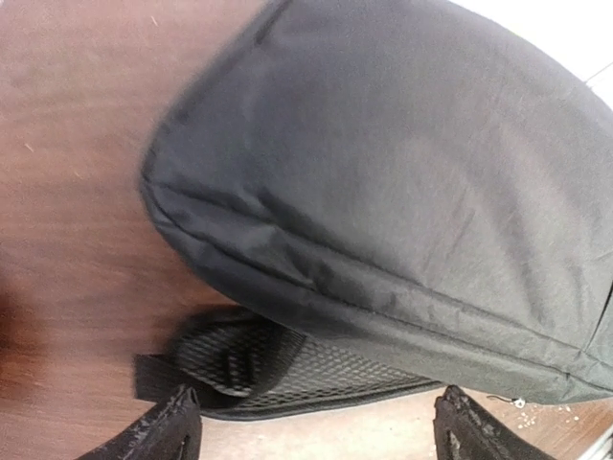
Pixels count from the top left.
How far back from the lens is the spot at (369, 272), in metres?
about 0.128 metres
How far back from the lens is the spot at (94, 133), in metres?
about 0.197 metres
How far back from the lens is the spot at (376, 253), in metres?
about 0.127 metres
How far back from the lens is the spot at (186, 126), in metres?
about 0.123 metres
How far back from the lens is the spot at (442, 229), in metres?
about 0.132 metres
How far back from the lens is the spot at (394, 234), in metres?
about 0.127 metres
